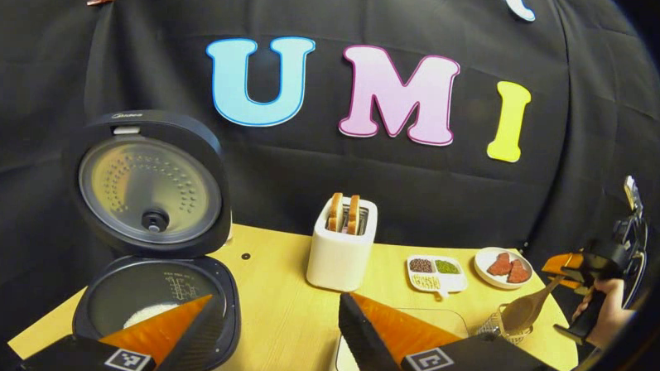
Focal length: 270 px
How far away does point 400,80 sit from the point where this was shot?
1) 1.203 m
2) 0.702 m
2)
Which one's nearer, point 200,187 or point 254,98?
1) point 200,187
2) point 254,98
1)
how far apart point 152,170 and point 400,80
1) 0.687 m
2) 0.346 m
1)
What distance separates point 204,68 from the camera?
1) 0.706 m
2) 1.278 m
1)
Looking at this photo, what's the depth of point 399,23?
1) 0.637 m
2) 0.356 m
1)
What's the distance between point 204,68 and point 254,98?
1) 0.218 m
2) 0.113 m
1)
